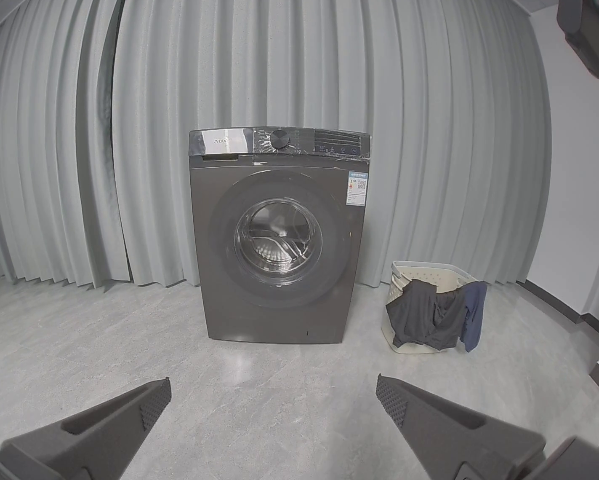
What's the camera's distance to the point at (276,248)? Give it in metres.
0.765 metres.
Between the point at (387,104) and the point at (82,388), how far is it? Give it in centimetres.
202.3 centimetres.
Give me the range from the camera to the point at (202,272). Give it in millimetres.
753 millimetres.
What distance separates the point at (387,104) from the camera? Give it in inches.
46.6 inches.
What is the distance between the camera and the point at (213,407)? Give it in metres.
0.540 metres.
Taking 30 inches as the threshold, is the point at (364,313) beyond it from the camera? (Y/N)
Y.
